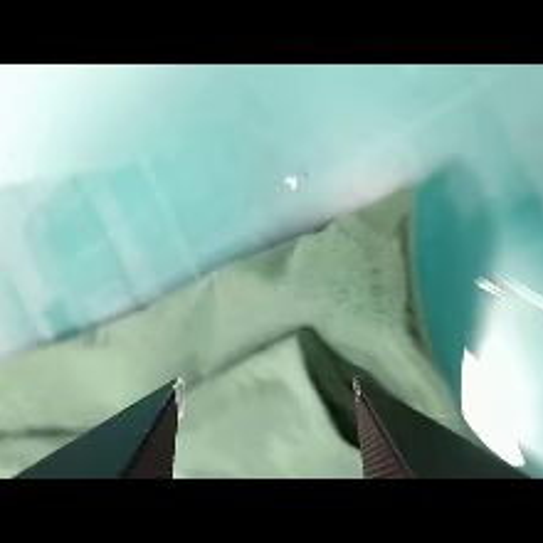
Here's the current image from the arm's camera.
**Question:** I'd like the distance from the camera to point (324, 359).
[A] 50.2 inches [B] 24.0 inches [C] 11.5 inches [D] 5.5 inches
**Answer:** [C] 11.5 inches

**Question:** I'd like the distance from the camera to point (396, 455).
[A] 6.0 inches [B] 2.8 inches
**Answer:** [A] 6.0 inches

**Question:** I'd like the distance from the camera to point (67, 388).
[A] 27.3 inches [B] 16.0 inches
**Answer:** [B] 16.0 inches

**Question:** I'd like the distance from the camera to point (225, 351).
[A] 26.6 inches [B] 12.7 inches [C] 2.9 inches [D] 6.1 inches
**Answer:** [B] 12.7 inches

